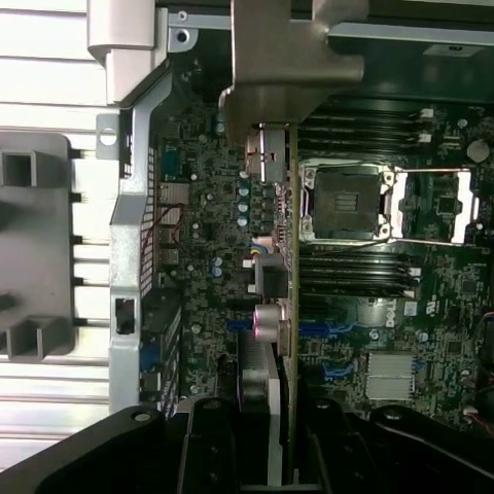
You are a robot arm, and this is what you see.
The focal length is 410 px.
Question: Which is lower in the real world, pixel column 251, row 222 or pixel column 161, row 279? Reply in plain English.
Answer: Pixel column 251, row 222 is lower.

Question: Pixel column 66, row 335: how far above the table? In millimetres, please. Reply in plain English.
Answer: It's 0 millimetres up.

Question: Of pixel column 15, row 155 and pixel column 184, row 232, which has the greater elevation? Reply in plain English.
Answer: Pixel column 15, row 155 is higher.

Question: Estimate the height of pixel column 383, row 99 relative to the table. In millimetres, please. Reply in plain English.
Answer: Its height is 17 millimetres.

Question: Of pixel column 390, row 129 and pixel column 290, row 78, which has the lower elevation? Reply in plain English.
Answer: It's pixel column 390, row 129.

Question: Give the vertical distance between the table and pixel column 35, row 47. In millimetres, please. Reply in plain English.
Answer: It's 0 millimetres up.

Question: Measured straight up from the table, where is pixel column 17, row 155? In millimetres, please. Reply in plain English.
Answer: Its height is 42 millimetres.

